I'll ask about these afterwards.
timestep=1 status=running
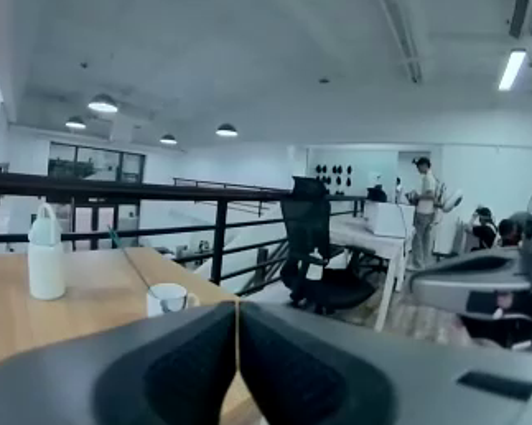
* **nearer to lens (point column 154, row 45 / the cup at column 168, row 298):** the cup at column 168, row 298
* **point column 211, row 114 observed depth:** 652 centimetres
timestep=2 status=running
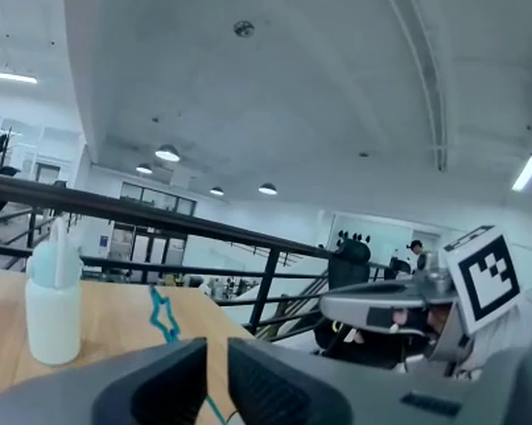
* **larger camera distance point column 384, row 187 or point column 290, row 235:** point column 290, row 235
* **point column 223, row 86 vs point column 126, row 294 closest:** point column 126, row 294
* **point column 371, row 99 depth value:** 312 centimetres
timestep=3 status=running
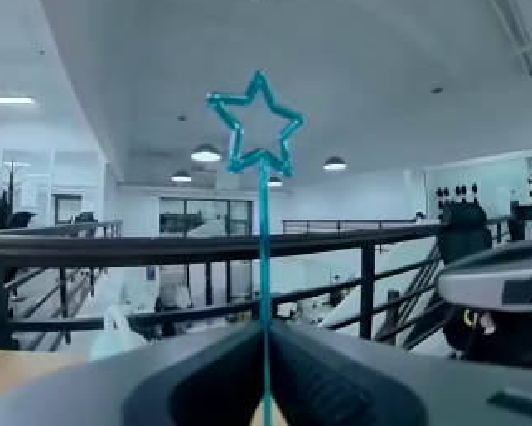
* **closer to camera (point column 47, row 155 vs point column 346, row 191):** point column 47, row 155
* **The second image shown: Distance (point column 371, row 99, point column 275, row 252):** 338 centimetres
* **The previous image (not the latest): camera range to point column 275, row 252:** 117 centimetres
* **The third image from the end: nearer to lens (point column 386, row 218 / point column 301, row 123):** point column 386, row 218
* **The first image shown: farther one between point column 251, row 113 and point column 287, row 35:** point column 251, row 113
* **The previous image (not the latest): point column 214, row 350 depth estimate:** 34 centimetres
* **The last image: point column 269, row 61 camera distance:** 344 centimetres
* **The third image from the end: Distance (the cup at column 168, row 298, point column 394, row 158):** 650 centimetres
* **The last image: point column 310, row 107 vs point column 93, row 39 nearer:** point column 93, row 39
